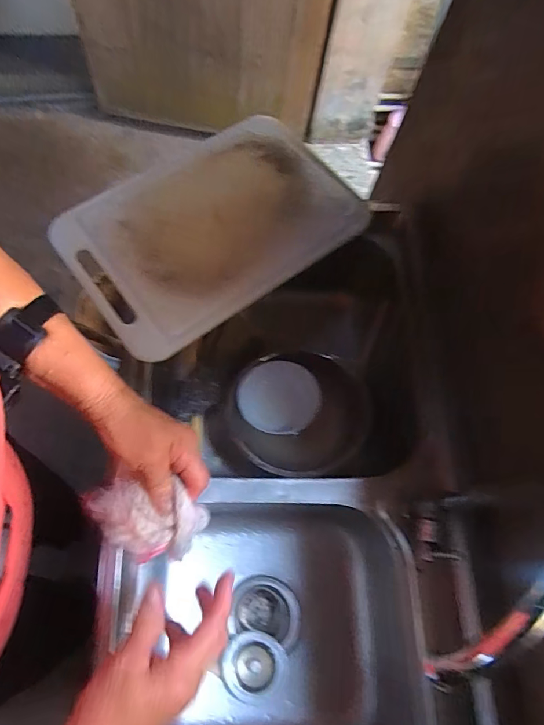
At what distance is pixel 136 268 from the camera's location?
0.617m

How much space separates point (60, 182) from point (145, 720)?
2.026 meters

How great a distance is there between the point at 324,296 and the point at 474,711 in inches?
24.58

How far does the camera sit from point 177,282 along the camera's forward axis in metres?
0.618

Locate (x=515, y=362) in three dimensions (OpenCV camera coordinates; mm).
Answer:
(282, 2, 562)

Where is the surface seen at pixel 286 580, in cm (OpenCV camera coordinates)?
(1.6, 32.7, 65.7)

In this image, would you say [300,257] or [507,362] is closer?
[507,362]

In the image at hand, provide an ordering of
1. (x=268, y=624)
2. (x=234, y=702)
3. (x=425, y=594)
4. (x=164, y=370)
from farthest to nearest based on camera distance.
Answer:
(x=164, y=370) → (x=268, y=624) → (x=234, y=702) → (x=425, y=594)

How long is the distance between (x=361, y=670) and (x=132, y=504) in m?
0.436

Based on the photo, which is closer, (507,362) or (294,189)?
(507,362)

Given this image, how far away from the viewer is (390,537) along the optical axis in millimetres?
560

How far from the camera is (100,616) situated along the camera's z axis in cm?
45.5

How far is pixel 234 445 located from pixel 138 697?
1.335 feet

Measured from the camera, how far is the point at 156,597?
34.2cm

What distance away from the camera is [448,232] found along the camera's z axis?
0.671m

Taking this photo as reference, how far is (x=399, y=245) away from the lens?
0.737 meters

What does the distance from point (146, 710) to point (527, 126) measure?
26.95 inches

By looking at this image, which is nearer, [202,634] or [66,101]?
[202,634]

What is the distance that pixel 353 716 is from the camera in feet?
1.887

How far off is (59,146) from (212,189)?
150.5cm

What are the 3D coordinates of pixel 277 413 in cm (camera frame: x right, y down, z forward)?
(0.1, 8.2, 70.0)

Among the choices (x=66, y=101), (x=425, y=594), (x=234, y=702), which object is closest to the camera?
(x=425, y=594)

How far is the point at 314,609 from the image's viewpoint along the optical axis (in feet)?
2.116
